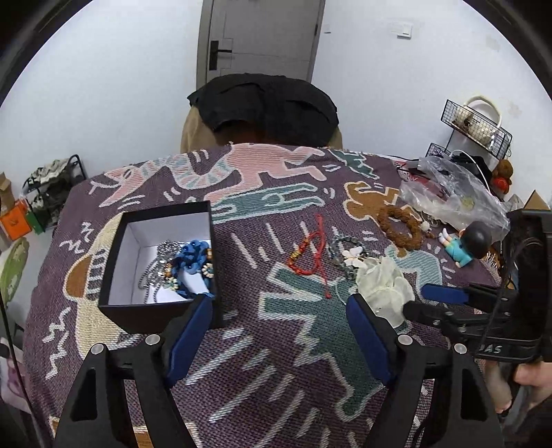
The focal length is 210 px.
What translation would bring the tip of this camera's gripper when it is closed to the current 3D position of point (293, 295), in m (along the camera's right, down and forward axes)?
(0.017, 0.023, 0.086)

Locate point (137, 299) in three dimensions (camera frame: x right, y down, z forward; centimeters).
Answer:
(-14.8, 6.3, 18.3)

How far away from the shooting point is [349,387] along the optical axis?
15.2cm

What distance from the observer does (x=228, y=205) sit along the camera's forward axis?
0.993ft

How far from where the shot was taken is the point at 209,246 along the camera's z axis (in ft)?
0.76

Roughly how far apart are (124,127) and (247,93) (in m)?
1.25

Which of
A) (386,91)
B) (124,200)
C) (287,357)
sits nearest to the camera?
(287,357)

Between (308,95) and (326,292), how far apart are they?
630 mm

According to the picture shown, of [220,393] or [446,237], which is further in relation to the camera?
[446,237]

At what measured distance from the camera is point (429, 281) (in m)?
0.25

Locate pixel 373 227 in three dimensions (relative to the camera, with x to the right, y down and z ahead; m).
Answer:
(0.151, -0.020, 0.310)

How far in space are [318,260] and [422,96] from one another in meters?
0.98

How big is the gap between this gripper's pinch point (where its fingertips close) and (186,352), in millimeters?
69

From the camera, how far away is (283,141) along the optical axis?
612mm

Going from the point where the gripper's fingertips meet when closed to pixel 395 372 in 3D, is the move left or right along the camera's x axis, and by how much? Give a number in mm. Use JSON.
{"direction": "right", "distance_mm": 43}

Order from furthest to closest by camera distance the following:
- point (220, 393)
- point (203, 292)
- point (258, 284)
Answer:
point (258, 284), point (203, 292), point (220, 393)

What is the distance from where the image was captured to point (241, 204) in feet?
1.01

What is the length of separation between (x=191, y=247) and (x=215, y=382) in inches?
5.54

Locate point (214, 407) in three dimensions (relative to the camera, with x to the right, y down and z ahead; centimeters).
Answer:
(-5.3, 13.9, 12.9)

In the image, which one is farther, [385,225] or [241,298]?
[385,225]

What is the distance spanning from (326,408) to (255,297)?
5.13 inches

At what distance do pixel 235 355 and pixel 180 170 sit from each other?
329 millimetres

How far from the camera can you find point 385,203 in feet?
1.19

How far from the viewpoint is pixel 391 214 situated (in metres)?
0.33

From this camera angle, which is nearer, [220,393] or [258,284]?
[220,393]

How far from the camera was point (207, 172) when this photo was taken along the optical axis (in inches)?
14.20

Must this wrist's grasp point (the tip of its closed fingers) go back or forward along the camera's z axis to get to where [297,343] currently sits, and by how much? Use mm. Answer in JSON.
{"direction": "forward", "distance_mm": 50}
